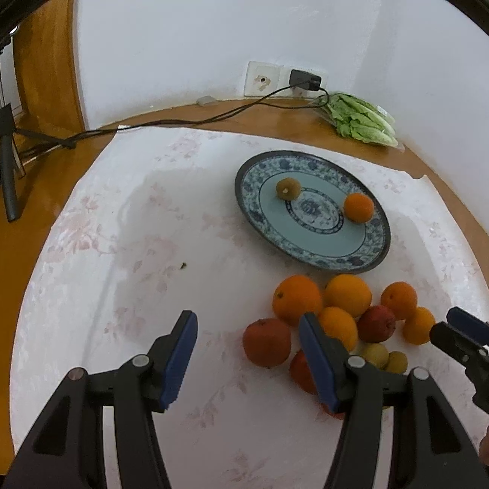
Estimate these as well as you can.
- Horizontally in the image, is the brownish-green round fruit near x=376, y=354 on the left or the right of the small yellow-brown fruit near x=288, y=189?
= right
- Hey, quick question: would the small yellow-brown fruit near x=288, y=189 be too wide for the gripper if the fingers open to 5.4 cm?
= no
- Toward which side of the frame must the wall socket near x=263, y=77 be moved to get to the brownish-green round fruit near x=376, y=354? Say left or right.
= right
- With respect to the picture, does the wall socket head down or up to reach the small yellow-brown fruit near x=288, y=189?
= down
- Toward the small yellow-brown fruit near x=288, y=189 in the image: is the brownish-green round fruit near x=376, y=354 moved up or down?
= up
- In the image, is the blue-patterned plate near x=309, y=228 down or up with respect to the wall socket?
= down
